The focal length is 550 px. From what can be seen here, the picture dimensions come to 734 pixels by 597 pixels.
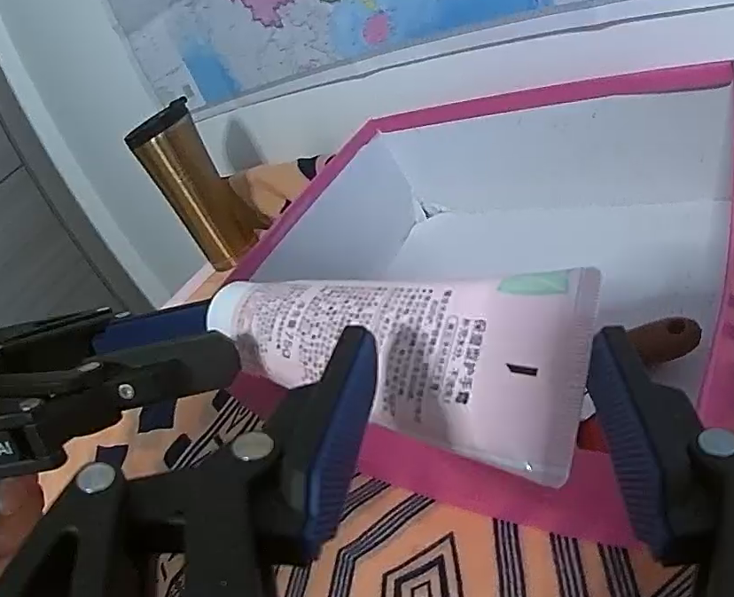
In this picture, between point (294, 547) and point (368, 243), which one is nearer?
point (294, 547)

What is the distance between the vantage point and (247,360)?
7.42 inches

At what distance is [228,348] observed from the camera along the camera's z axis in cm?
17.4

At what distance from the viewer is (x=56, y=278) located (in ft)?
4.50

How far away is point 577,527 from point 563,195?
0.25 meters

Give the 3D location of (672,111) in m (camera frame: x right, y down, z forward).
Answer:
(0.181, -0.109, 0.276)

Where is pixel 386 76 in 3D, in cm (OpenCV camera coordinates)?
(1.4, -20.1, 47.2)

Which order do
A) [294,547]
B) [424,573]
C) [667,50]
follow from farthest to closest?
[667,50]
[424,573]
[294,547]

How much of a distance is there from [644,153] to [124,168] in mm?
1116

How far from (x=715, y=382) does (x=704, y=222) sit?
0.21m

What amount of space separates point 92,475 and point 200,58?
2.206ft

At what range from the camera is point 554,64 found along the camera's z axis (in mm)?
361

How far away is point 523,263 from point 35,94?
1437mm

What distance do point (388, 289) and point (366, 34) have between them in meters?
0.38

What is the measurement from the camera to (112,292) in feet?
4.92

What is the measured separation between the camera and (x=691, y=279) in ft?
0.93

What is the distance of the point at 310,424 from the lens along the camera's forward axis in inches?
3.62

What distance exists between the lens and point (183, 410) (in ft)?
1.54

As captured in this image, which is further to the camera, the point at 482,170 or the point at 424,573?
the point at 482,170

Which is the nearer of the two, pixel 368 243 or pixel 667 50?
pixel 667 50

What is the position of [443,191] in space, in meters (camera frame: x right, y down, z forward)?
(0.064, -0.090, 0.450)

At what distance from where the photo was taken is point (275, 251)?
38.1 cm

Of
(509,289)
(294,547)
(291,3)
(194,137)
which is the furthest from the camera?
(194,137)
